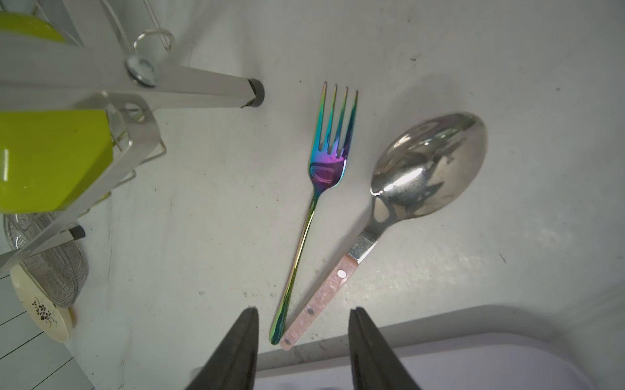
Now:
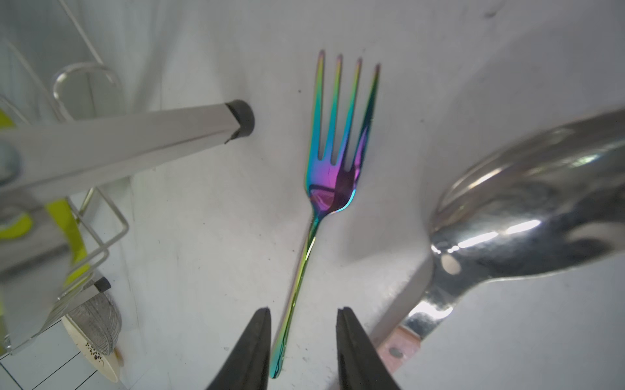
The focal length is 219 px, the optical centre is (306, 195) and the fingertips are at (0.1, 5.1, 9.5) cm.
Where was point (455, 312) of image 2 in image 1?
[381, 241]
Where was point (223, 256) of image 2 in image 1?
[217, 204]
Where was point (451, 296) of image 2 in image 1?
[379, 229]
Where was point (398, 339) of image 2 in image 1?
[344, 262]
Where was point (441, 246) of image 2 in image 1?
[375, 191]
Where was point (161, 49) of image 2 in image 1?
[198, 27]
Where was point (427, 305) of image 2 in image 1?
[364, 238]
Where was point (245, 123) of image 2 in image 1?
[258, 96]
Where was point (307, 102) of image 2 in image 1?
[306, 91]
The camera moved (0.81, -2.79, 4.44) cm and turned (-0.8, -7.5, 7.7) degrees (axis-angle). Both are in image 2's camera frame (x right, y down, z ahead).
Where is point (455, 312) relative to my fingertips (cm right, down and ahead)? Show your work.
Match in image 1: (381, 241)
Lens distortion: small
Without the rotation = (381, 241) rotated by (0.8, 7.5, -7.7) degrees = (420, 227)
Parallax in y = 227 − 312 = -85 px
Pixels from centre = 227 − 195 = 32 px
Depth = (focal length × move down − pixels from centre × move ahead) ÷ parallax = (219 × (-2.79) − 32 × 4.44) ÷ (-85) = (-611.01 − 142.08) ÷ (-85) = -753.09 ÷ (-85) = 8.9 cm
Right of the camera ≈ 6.1 cm
Down from the camera ≈ 4.5 cm
From the fingertips = (right, down, depth) − fingertips = (6.1, 4.5, 8.9) − (0.1, 5.1, 9.5) = (6.0, -0.6, -0.6) cm
Would the fingertips close on that exact spot? no
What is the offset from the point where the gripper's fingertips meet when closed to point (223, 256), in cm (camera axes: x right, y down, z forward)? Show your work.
Match in image 1: (217, 204)
Lens distortion: small, but non-square pixels can throw off triangulation
Depth by eye ≈ 15.9 cm
Right of the camera ≈ -6.0 cm
Down from the camera ≈ 4.1 cm
From the fingertips = (right, down, depth) − fingertips = (-6.0, 4.1, 15.9) − (0.1, 5.1, 9.5) = (-6.1, -1.0, 6.4) cm
Would the fingertips close on that exact spot? no
